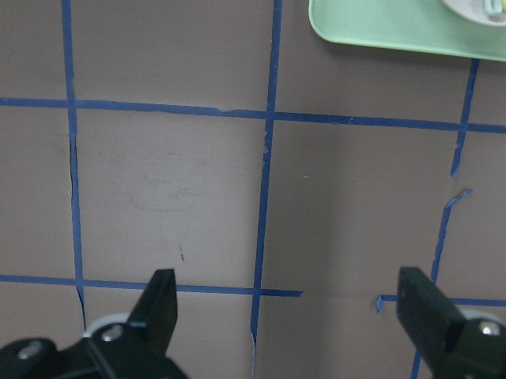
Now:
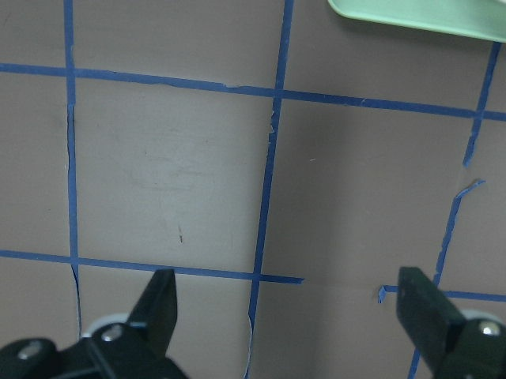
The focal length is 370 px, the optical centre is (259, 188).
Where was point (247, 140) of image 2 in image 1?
[243, 160]
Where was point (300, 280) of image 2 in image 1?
[299, 293]
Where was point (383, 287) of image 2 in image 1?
[381, 296]
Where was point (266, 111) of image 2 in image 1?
[260, 132]
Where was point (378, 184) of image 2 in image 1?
[370, 197]
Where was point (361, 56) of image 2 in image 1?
[347, 77]
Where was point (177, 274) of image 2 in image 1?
[179, 291]
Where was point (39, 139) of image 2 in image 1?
[43, 167]
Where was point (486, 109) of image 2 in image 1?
[469, 121]
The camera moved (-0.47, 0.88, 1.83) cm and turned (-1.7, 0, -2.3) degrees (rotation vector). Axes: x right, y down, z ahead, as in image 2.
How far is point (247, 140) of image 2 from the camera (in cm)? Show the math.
Same point in image 1: (243, 160)
Lens distortion: small
Without the rotation = (243, 160) rotated by (1.7, 0, 2.3) degrees = (244, 148)
Shift in y = 148 − 140 = 8 px, too small to triangulate
Depth by eye ≈ 44.1 cm
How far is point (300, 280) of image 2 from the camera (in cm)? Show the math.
Same point in image 1: (299, 293)
Lens distortion: small
Without the rotation = (299, 293) rotated by (1.7, 0, 2.3) degrees = (295, 283)
Shift in x = 295 − 300 = -5 px, too small to triangulate
Depth by eye ≈ 49.0 cm
